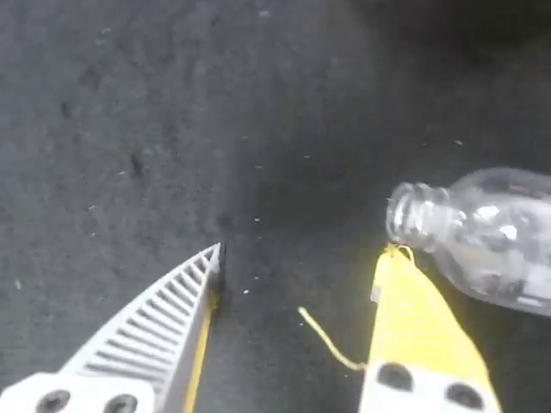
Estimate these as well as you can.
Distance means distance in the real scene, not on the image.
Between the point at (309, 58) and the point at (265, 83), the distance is 17 millimetres.
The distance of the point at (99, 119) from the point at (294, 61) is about 69 millimetres.
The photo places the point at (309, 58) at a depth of 129 millimetres.
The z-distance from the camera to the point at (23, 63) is 132 millimetres.
